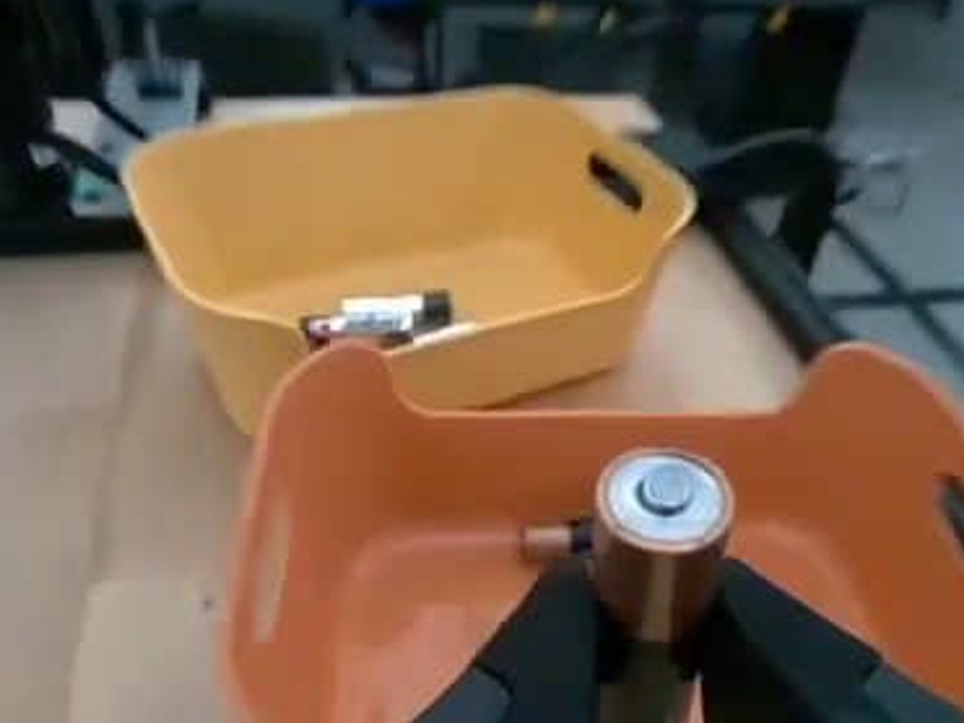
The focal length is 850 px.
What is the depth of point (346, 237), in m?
0.400
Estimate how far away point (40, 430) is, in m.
0.319
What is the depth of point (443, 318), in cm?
38.3
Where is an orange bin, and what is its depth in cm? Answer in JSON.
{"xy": [383, 576], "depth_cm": 28.1}
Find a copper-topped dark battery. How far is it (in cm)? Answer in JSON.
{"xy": [666, 495], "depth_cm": 8.7}
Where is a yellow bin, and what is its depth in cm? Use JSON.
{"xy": [474, 196], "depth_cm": 42.4}
